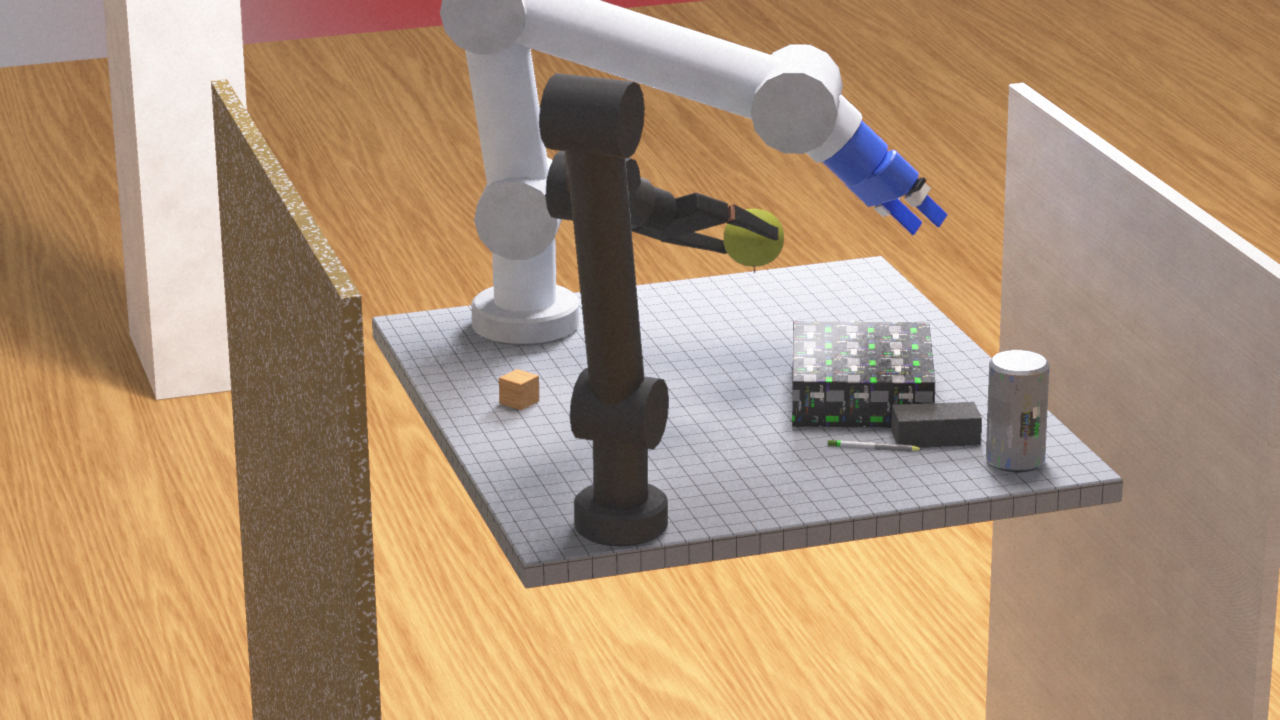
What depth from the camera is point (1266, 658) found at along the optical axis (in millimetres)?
3550

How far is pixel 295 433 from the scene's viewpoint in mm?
3424

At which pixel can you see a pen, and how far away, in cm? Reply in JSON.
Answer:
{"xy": [872, 445], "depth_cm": 348.6}

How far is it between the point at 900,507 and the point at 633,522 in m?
0.304

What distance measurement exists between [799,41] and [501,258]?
4140 mm

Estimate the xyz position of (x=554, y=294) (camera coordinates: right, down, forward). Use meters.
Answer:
(-0.105, -0.081, 3.816)

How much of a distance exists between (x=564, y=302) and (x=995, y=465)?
25.60 inches

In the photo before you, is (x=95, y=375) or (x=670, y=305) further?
(x=95, y=375)

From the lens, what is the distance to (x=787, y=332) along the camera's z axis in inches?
150.23

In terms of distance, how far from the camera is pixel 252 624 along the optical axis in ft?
12.927

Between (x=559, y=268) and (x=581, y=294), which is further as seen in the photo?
(x=559, y=268)

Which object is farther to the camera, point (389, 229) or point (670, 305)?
point (389, 229)

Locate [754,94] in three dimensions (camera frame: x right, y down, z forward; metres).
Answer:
(0.134, -0.311, 3.633)

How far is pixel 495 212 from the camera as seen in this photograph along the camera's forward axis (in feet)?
12.239

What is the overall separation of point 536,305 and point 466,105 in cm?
361.9

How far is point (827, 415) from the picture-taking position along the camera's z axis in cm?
354.2

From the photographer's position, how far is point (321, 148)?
7.077 metres

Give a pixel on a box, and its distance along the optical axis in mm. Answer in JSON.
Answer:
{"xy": [859, 372], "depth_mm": 3549}

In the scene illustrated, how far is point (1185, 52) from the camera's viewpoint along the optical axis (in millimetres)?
7701
